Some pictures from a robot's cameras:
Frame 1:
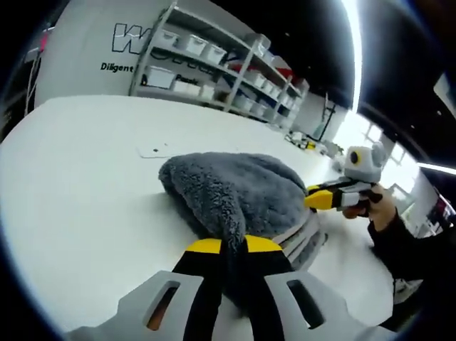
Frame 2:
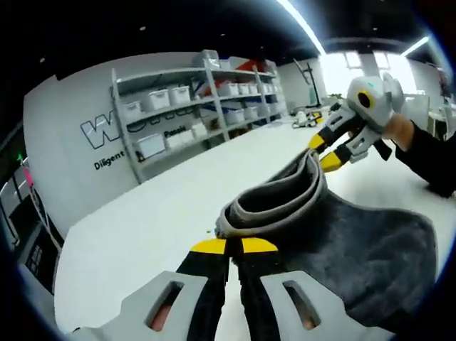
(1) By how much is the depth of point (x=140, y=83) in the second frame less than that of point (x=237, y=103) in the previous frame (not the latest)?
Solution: 1.345 metres.
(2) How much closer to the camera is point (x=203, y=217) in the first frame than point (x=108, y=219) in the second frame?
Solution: 0.281 metres.
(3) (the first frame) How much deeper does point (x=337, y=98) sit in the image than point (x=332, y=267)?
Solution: Approximately 4.013 metres.
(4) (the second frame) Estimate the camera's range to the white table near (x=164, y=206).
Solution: Approximately 0.421 metres.
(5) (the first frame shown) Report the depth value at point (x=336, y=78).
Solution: Approximately 2.885 metres.
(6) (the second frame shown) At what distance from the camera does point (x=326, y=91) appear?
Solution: Approximately 4.126 metres.
